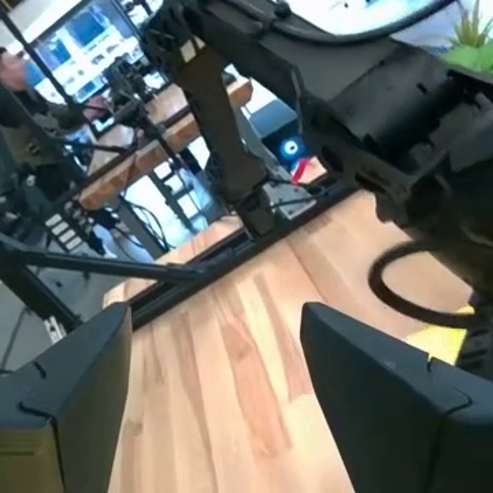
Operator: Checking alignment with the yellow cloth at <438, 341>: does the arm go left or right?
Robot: Looks like right.
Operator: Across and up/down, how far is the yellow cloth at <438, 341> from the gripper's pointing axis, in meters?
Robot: It's 0.227 meters to the right and 0.176 meters down in the gripper's frame.
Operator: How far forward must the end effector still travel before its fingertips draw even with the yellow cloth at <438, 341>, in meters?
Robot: The yellow cloth at <438, 341>: 0.262 meters.
